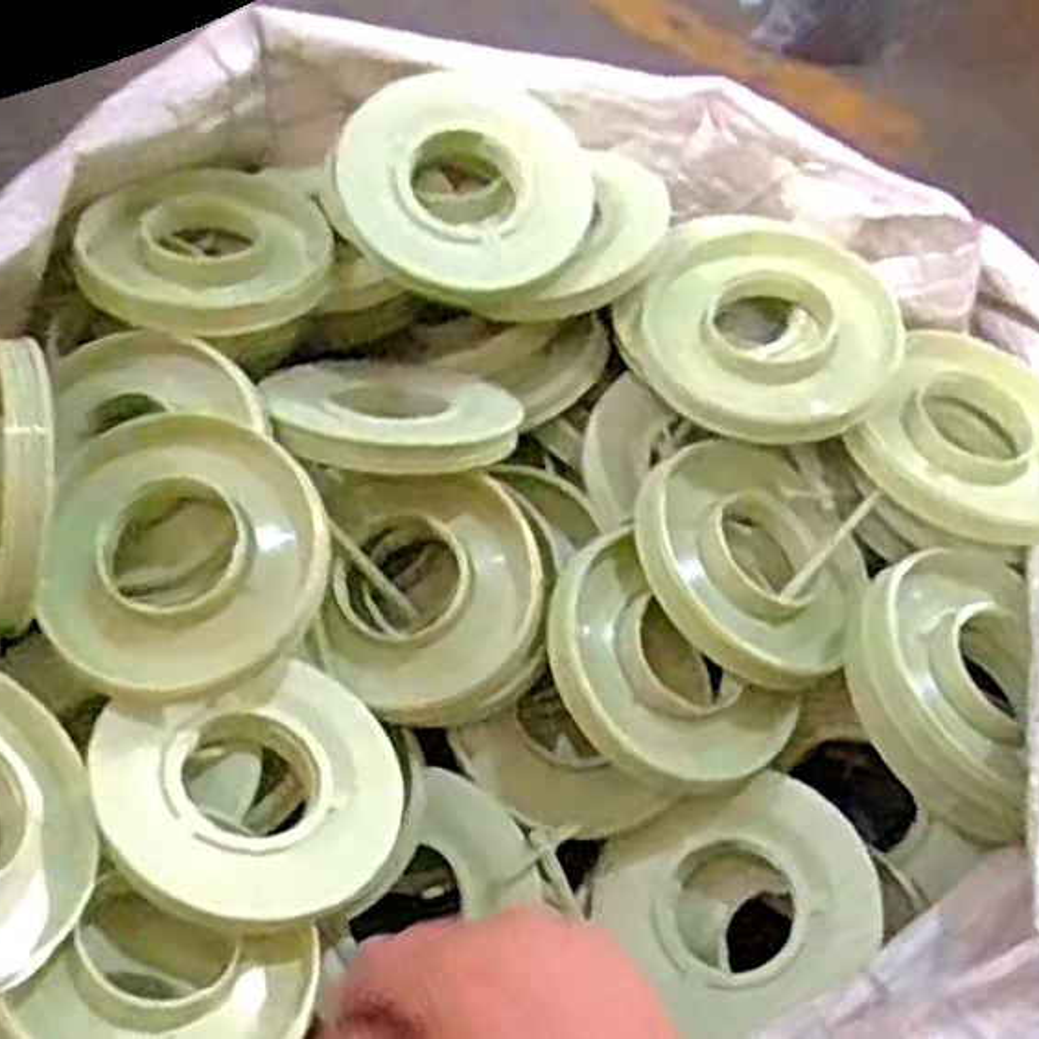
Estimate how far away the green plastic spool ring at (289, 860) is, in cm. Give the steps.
Edge pixels: (91, 793), (405, 793)
Real size: about 13.2 cm
Size in pixels = 405 - 91 = 314 px
Focal length: about 1220 px
Depth = focal length * real size / size in pixels = 1220 * 13.2 / 314 = 51.3 cm
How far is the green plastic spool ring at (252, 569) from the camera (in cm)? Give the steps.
Edge pixels: (40, 559), (331, 559)
Real size: about 12.8 cm
Size in pixels = 331 - 40 = 291 px
Depth = focal length * real size / size in pixels = 1220 * 12.8 / 291 = 53.7 cm
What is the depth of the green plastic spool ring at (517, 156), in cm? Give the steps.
Edge pixels: (333, 186), (595, 186)
Real size: about 13.6 cm
Size in pixels = 595 - 333 = 262 px
Depth = focal length * real size / size in pixels = 1220 * 13.6 / 262 = 63.3 cm
